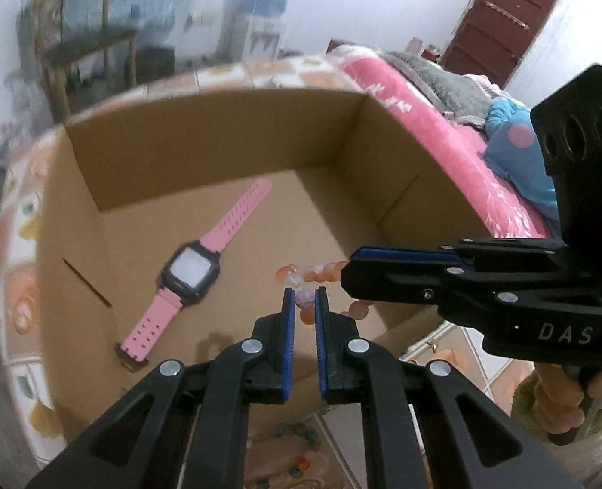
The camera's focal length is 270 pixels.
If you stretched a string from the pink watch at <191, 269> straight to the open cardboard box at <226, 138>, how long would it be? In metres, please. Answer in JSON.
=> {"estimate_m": 0.124}
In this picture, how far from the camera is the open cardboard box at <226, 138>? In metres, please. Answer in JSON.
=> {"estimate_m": 0.227}
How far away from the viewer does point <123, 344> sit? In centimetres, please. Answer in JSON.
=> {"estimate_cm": 15.4}
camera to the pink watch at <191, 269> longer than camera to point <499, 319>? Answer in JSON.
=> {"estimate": true}
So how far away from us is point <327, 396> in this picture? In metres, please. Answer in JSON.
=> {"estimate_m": 0.071}
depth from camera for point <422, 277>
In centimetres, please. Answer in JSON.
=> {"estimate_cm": 9.6}
